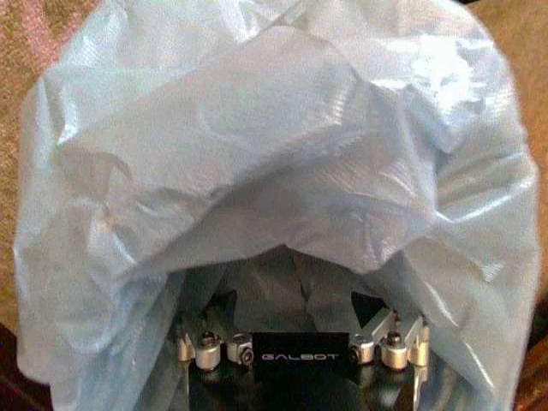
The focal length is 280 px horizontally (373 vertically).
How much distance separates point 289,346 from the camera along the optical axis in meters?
0.113

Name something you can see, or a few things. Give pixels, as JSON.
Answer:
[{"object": "film", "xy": [274, 171]}]
